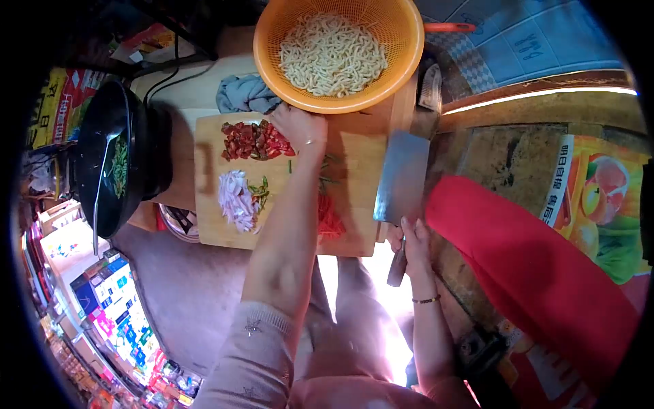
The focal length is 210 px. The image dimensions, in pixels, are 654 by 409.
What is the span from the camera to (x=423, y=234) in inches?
14.72

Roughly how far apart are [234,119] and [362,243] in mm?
402

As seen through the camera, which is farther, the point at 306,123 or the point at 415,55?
the point at 306,123

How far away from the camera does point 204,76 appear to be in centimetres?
37.6

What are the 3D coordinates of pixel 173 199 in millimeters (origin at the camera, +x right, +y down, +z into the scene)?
(-458, -38, 450)

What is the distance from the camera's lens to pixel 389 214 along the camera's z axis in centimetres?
38.8

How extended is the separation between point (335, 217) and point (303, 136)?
18.5 centimetres

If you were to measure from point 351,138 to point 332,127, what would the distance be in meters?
0.046

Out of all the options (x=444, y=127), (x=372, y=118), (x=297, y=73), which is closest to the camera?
(x=297, y=73)

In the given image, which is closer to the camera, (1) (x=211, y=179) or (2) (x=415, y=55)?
(2) (x=415, y=55)

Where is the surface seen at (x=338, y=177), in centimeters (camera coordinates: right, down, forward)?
(0.0, -7.4, 43.2)

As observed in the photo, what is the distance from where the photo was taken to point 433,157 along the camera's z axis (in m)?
0.689

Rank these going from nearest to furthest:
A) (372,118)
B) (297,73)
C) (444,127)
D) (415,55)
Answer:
(415,55), (297,73), (372,118), (444,127)

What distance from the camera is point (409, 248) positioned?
36.3 cm

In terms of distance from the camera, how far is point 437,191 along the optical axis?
39.0 cm

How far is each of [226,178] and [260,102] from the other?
17.8cm

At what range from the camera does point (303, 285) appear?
0.797 feet

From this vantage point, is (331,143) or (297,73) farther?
(331,143)

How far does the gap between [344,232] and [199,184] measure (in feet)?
1.198

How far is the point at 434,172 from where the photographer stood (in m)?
0.670

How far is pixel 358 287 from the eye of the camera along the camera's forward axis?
2.065 feet

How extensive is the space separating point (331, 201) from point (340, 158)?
9.2 centimetres

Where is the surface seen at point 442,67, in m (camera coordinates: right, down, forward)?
(0.310, -0.435, 0.456)
